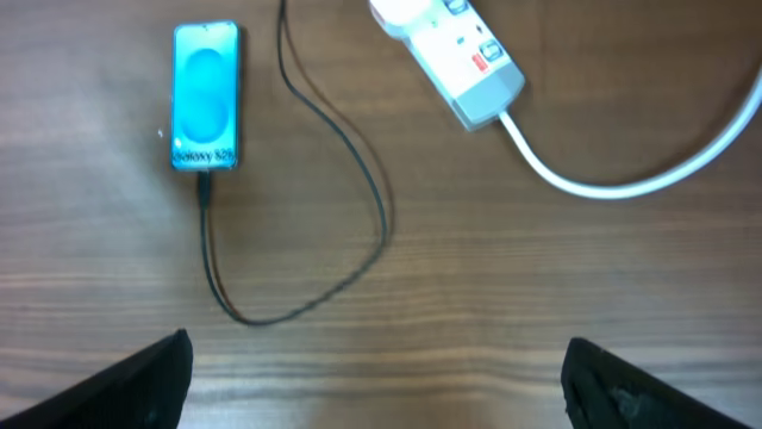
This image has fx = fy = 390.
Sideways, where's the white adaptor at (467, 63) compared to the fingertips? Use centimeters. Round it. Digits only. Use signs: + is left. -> -8
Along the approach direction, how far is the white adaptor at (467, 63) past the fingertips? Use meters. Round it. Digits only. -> 0.29
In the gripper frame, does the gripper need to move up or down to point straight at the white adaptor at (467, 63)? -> up
